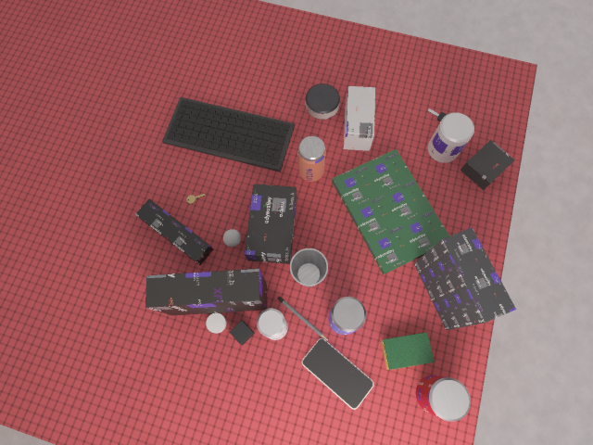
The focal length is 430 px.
- dist the pen at pixel column 301, row 317 to the jar at pixel column 311, row 158 (mm): 338
- depth at the box at pixel column 359, row 118 (mm): 986
- camera depth of the jar at pixel column 311, row 158 (mm): 911
- further back: the can at pixel column 443, row 397 or the pen at pixel column 301, row 317: pen
- distant one of point column 257, row 119, point column 306, row 146: point column 257, row 119
